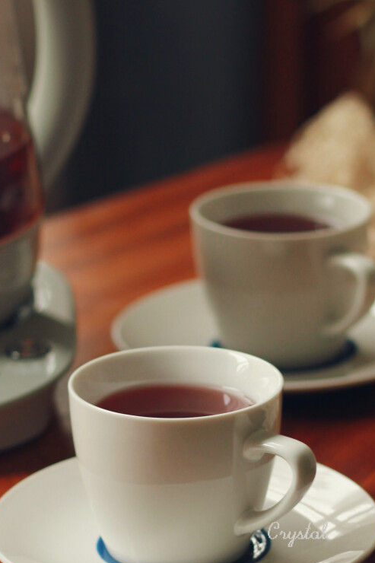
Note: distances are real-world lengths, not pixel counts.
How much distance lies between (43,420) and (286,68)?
1628 mm

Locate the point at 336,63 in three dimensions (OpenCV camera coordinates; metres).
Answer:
(0.28, -0.41, 2.09)

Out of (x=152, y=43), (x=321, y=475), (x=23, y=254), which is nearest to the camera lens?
(x=321, y=475)

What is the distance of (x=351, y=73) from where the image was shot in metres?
2.08

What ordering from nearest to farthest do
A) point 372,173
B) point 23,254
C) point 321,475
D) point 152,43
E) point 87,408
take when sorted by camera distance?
point 87,408, point 321,475, point 23,254, point 372,173, point 152,43

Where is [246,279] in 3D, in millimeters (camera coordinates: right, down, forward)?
(34, -1, 625)

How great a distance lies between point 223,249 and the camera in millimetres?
628

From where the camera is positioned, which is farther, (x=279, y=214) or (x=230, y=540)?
(x=279, y=214)

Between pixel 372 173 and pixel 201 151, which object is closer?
pixel 372 173

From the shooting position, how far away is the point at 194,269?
849 mm

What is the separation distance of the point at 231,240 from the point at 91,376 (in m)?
0.18

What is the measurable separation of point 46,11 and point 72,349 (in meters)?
0.22

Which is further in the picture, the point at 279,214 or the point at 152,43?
the point at 152,43

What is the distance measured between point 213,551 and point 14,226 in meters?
0.25

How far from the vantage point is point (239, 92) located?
218 centimetres

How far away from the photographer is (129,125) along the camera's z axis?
1.99 meters

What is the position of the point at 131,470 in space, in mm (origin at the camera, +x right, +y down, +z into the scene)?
(-22, 75, 428)

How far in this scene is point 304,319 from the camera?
0.63m

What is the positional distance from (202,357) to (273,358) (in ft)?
0.53

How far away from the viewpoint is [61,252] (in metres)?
0.90

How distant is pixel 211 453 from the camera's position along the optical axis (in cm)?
42

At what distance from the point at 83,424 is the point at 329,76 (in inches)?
69.2

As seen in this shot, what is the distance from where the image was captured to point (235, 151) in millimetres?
2223
